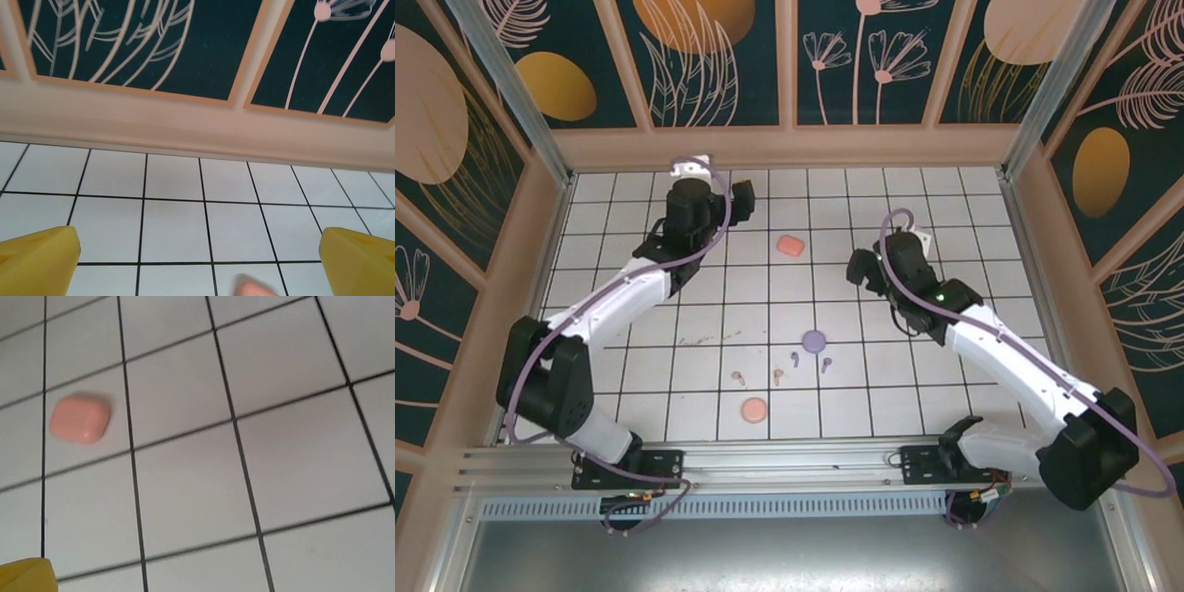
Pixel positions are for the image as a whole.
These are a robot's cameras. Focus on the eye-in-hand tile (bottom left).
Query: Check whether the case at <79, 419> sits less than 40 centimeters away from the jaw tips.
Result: yes
